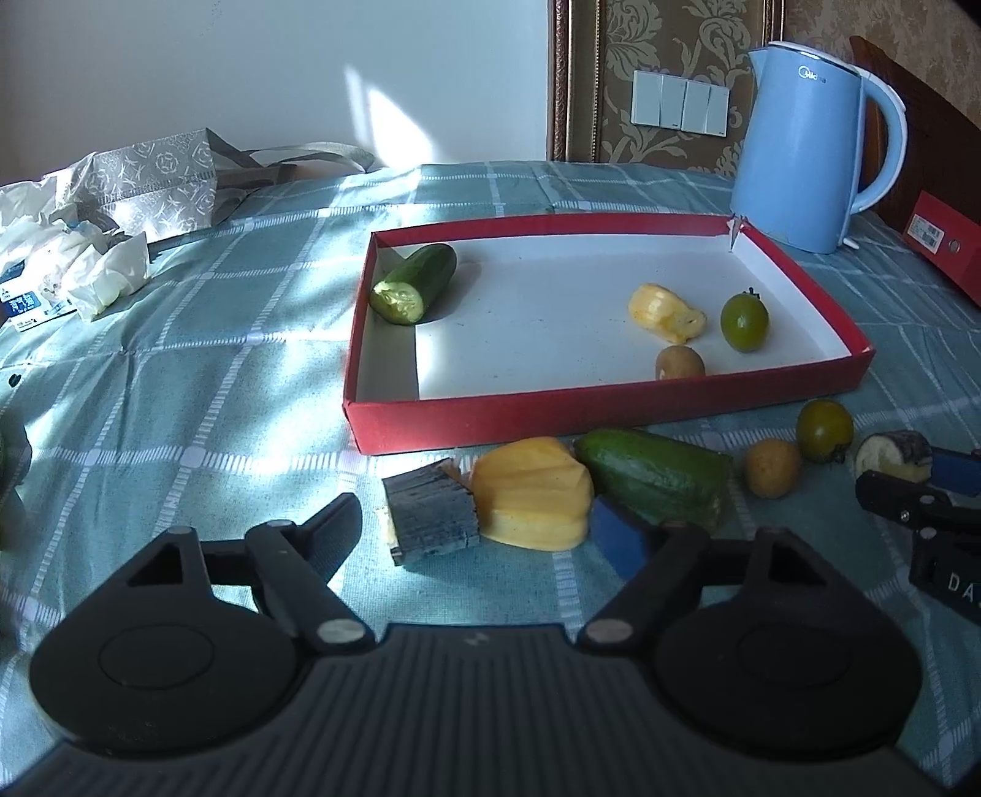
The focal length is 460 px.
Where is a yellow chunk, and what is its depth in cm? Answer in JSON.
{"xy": [533, 493], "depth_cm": 16.8}
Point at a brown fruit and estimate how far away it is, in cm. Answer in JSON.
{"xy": [771, 469], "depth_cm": 17.2}
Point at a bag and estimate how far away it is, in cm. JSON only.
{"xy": [178, 184], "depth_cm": 40.7}
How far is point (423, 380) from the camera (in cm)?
24.6
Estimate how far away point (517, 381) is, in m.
0.24
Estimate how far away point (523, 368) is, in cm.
25.0
